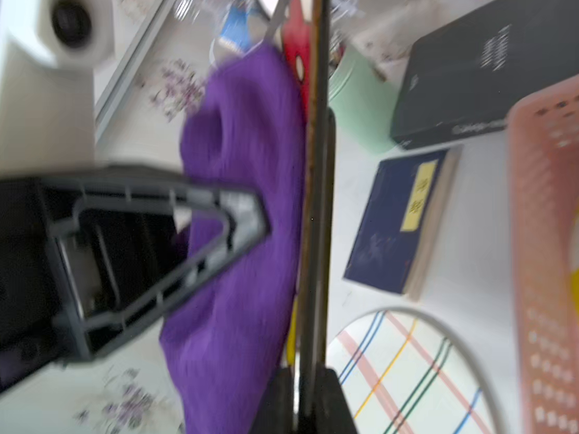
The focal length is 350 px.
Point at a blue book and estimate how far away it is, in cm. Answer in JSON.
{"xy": [411, 187], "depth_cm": 48.3}
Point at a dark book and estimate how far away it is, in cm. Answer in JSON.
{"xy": [557, 27], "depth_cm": 37.5}
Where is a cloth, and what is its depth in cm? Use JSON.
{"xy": [224, 333], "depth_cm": 11.5}
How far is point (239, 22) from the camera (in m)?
0.526
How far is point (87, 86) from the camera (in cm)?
15.4
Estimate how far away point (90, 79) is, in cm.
15.4
